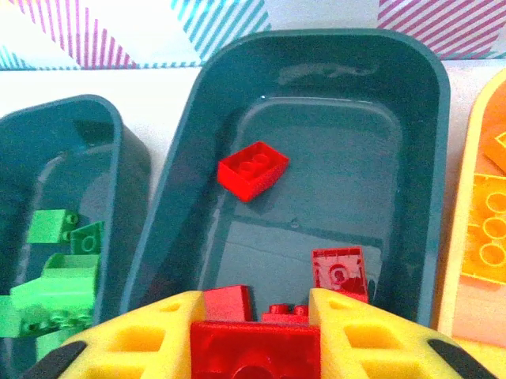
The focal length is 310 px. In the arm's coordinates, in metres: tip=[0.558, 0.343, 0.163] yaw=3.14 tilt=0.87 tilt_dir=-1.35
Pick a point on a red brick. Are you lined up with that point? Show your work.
Red brick: pixel (254, 347)
Where the gripper would land if lowered vertically: (254, 307)
Offset right in the image ≈ 0.006 m
Offset up in the image ≈ -0.009 m
Image right, in the arm's axes = (cos(yaw), sin(yaw)) = (cos(3.14), sin(3.14)) = (-1.000, 0.002)
Image up, in the arm's axes = (-sin(yaw), cos(yaw)) = (-0.002, -1.000)
Move = offset right × image right + offset up × image up = 0.006 × (-1.000, 0.002) + (-0.009) × (-0.002, -1.000) = (-0.006, 0.009) m
New position = tip + move = (0.558, 0.343) + (-0.006, 0.009) = (0.552, 0.352) m
Length of the move = √((-0.006)² + 0.009²) = 0.011 m
Lined up (within 0.02 m)? 0.011 < 0.02, so yes
